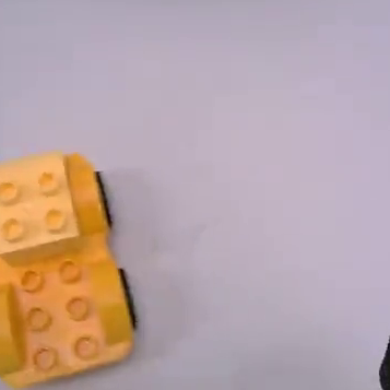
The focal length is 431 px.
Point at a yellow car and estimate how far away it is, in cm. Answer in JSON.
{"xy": [53, 267], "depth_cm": 17.8}
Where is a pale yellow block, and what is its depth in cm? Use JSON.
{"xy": [33, 201], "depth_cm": 17.2}
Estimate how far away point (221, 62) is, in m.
0.255
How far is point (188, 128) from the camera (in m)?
0.235
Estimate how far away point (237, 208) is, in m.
0.219
